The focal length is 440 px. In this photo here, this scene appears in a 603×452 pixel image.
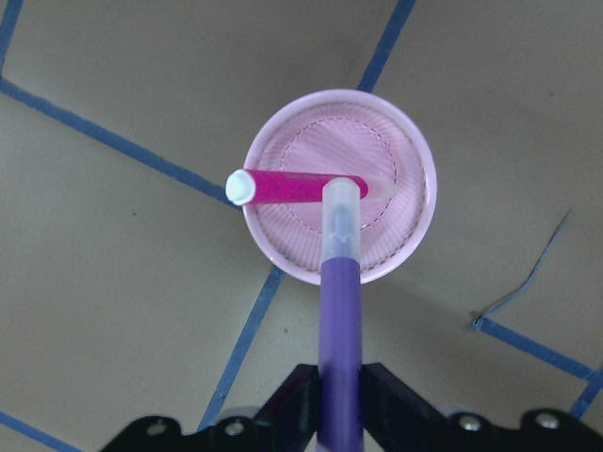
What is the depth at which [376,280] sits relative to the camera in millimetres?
308

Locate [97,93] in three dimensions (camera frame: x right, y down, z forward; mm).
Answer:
(-142, -92, 299)

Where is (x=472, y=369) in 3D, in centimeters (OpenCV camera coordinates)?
(12.1, 10.2, 31.4)

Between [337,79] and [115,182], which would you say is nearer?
[337,79]

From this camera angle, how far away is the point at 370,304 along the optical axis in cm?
31.1

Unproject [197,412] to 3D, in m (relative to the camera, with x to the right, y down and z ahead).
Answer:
(-0.082, 0.143, 0.338)

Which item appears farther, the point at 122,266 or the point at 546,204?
the point at 122,266

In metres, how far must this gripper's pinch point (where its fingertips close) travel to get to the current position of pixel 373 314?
0.157

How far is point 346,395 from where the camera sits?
0.511 feet

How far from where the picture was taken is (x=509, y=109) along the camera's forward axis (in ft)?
0.922

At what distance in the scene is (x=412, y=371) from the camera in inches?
12.51

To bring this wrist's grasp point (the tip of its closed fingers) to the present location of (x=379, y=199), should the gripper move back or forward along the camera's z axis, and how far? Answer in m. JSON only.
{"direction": "forward", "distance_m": 0.123}

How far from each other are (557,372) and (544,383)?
0.012m

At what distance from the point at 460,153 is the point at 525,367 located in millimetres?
160

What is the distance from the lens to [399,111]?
0.195 meters

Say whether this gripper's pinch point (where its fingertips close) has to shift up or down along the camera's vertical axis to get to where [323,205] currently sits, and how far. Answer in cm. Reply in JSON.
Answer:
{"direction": "up", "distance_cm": 6.8}

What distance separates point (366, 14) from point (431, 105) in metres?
0.071

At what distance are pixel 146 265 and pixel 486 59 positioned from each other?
27.0 centimetres

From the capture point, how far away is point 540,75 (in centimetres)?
27.6

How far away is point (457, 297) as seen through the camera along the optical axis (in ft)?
1.002

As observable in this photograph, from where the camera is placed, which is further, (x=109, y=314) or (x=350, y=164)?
(x=109, y=314)

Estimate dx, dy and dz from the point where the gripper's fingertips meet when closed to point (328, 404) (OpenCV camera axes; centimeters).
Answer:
(-0.4, 0.5, -0.5)

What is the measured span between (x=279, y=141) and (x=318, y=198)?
35 millimetres

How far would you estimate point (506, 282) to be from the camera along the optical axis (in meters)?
0.301
